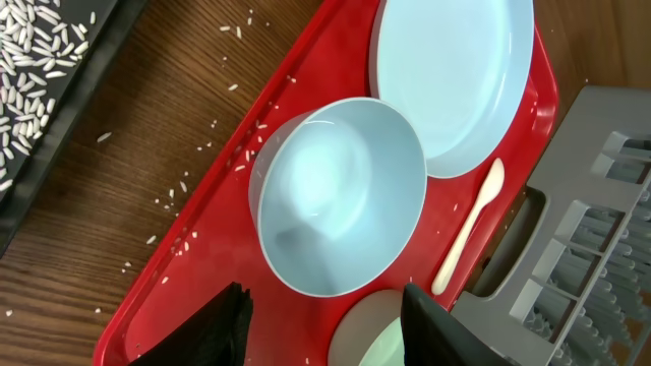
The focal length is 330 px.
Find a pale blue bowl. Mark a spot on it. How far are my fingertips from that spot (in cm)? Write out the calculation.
Where the fingertips would meet: pixel (322, 300), depth ≈ 9.5 cm
Pale blue bowl: pixel (341, 193), depth ≈ 24.3 cm
Forward = object depth − fingertip depth = 24.3 − 9.5 = 14.8 cm
Right of the fingertips ≈ 1.2 cm
Down from the fingertips ≈ -2.7 cm
Straight-line distance = √(forward² + right² + down²) = √(14.8² + 1.2² + (-2.7)²) = 15.1 cm
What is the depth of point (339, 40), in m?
0.212
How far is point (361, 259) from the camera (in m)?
0.227
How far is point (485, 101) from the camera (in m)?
0.307
